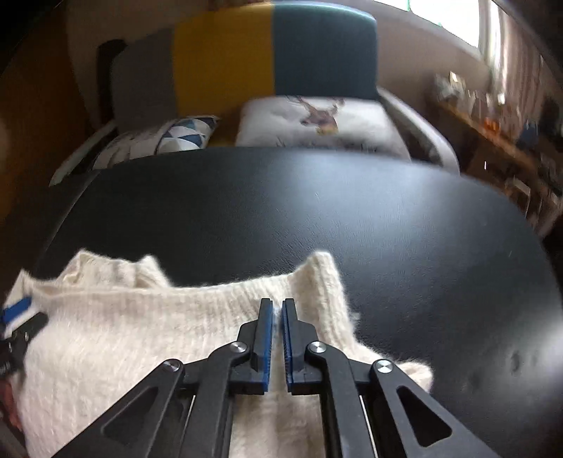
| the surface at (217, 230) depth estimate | 0.18 meters |
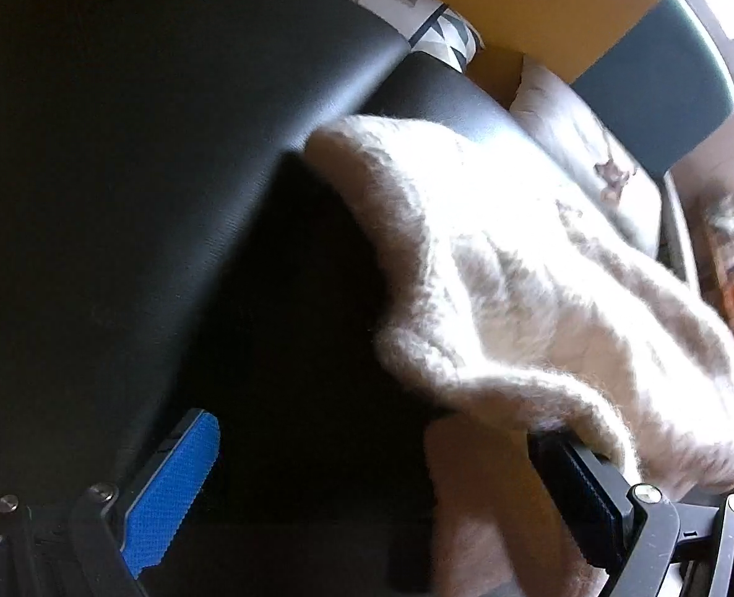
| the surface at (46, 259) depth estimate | 0.13 meters |
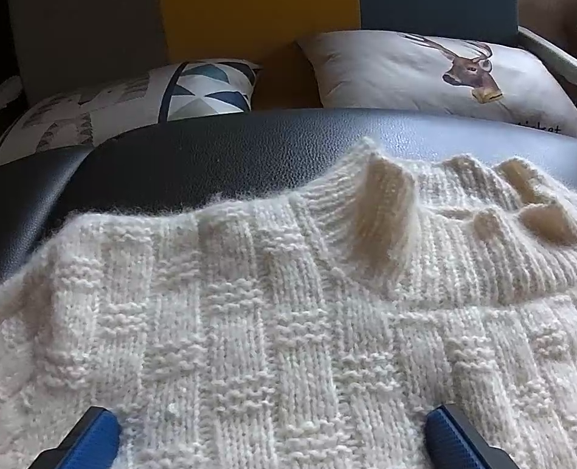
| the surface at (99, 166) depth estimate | 0.23 meters |
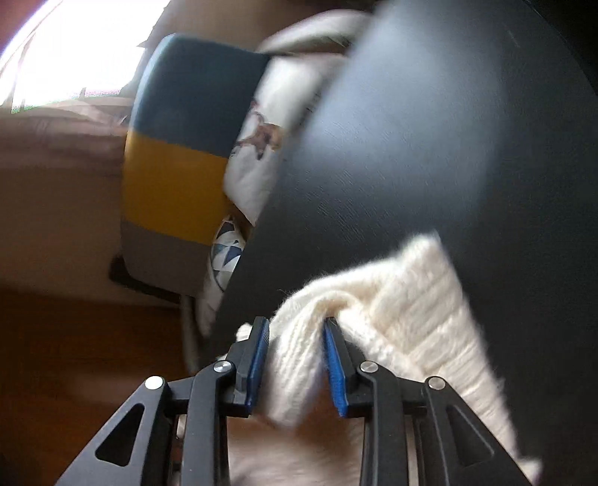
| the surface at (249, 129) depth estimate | 0.52 meters |
